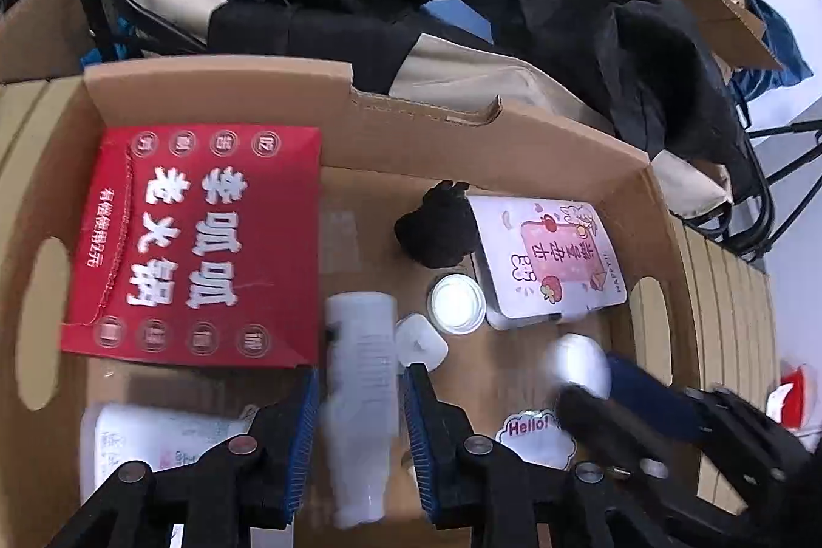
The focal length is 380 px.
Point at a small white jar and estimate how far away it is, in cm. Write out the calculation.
Position in the image: (455, 302)
Edges: (456, 273), (456, 335)
Size in pixels = 335 - 273 = 62 px
Actual size ~ 3.0 cm
Distance from the camera = focal length * actual size / size in pixels = 380 * 3.0 / 62 = 18.4 cm
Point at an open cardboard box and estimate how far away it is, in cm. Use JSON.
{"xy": [483, 123], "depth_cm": 15.7}
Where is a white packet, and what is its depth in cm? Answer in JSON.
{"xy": [149, 439], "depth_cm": 10.4}
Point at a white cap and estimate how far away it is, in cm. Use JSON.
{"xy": [419, 342], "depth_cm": 16.6}
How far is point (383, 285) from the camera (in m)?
0.180
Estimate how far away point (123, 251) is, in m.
0.127
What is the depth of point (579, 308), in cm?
17.8
